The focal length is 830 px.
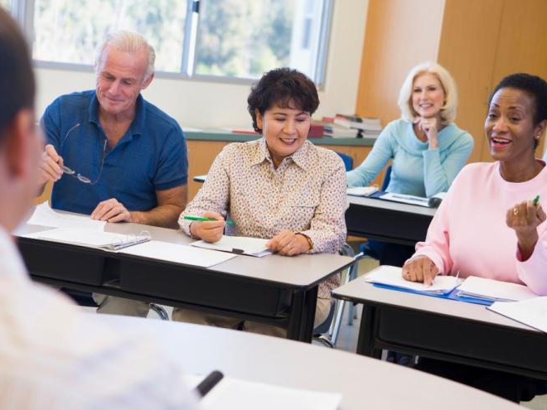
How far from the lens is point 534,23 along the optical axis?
263 inches

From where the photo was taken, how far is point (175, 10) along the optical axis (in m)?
5.48

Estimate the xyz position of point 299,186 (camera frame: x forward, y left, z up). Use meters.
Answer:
(2.84, -0.09, 0.06)

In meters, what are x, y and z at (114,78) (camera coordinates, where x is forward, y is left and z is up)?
(3.05, 0.58, 0.46)

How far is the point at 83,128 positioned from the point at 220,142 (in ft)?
7.63

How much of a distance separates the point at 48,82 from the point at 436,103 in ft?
7.26

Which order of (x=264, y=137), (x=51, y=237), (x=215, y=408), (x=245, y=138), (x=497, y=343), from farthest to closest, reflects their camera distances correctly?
(x=245, y=138) > (x=264, y=137) > (x=51, y=237) > (x=497, y=343) > (x=215, y=408)

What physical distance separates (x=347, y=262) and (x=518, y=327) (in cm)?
68

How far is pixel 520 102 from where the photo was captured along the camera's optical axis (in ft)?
8.76

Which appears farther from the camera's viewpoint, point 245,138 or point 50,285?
point 245,138

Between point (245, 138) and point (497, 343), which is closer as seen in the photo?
point (497, 343)

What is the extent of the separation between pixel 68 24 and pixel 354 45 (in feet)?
7.95

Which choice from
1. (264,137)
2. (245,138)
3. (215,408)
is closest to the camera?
(215,408)

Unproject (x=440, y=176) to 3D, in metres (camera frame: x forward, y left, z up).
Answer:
(4.17, -0.84, 0.15)

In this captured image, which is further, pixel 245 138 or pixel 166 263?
pixel 245 138

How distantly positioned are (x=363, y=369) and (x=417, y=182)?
2876 millimetres

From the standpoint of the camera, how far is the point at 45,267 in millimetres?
2568

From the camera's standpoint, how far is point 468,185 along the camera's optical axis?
2.70 metres

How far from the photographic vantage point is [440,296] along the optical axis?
224cm

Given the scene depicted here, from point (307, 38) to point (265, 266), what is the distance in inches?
167

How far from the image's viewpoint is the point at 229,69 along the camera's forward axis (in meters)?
5.91

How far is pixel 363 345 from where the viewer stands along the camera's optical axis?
2.19m

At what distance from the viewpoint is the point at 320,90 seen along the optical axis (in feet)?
21.1
